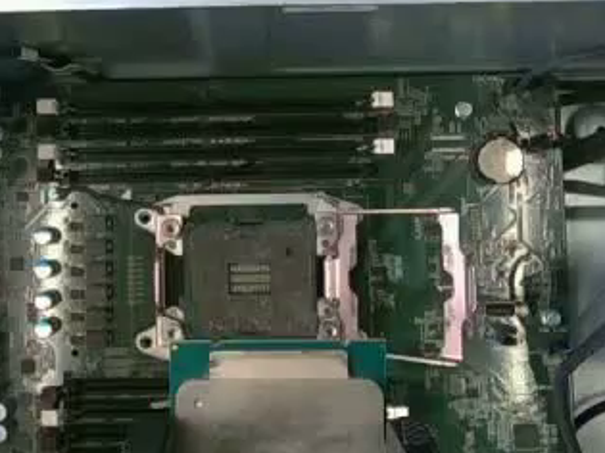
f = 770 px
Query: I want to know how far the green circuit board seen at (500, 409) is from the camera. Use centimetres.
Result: 35.5 cm
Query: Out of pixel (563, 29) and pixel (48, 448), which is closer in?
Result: Pixel (563, 29)
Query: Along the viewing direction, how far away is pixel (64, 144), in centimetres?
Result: 33.0 cm
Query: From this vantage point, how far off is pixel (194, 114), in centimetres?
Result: 34.2 cm
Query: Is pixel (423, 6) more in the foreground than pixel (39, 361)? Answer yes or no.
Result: Yes
